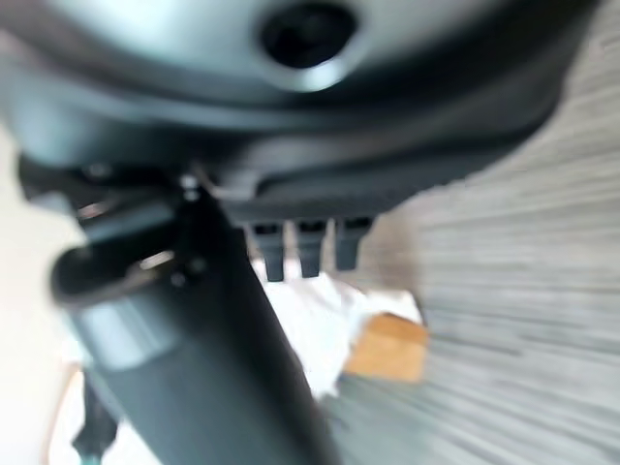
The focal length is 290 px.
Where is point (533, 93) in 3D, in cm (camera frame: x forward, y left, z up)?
(5.0, -3.8, 2.5)

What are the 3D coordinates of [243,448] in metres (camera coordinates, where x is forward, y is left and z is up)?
(0.077, 0.017, -0.054)

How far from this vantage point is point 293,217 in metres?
0.081

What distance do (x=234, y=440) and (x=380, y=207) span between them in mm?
72

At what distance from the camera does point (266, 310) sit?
3.27 inches

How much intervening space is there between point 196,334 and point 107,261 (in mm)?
26

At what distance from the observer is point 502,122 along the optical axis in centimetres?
5.3

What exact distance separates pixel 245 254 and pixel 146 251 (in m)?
0.024

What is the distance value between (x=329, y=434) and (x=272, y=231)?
86mm

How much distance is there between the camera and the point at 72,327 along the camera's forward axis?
66mm

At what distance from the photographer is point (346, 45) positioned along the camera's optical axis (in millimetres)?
42

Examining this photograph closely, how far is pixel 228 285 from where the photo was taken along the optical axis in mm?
74

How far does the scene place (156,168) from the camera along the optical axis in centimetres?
6.6

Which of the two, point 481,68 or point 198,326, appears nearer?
point 481,68

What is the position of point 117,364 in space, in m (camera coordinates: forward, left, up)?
(0.069, 0.045, -0.029)

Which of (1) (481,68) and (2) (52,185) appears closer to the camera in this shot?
(1) (481,68)

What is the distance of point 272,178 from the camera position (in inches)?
2.32

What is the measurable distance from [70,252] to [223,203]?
40 millimetres

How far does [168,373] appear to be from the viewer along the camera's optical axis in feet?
0.231

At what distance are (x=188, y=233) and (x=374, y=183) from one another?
0.147ft
